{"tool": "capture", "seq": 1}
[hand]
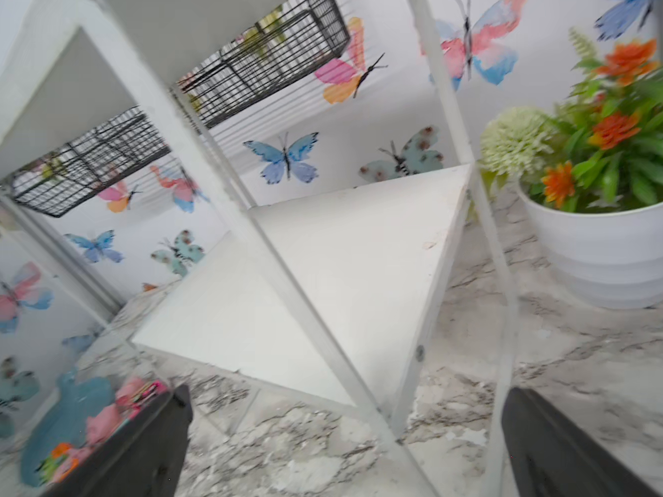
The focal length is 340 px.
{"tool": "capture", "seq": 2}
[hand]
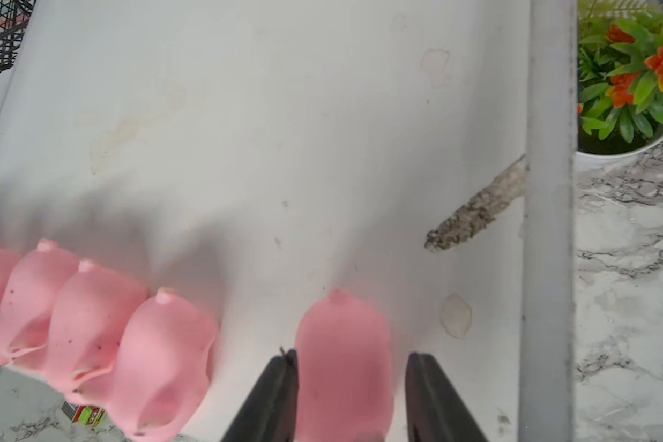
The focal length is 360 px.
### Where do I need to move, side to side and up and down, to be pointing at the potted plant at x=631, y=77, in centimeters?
21.7 centimeters to the right, 2.8 centimeters up

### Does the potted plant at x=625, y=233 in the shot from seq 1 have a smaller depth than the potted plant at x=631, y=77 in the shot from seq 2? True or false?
true

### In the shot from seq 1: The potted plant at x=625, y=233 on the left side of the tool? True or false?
false

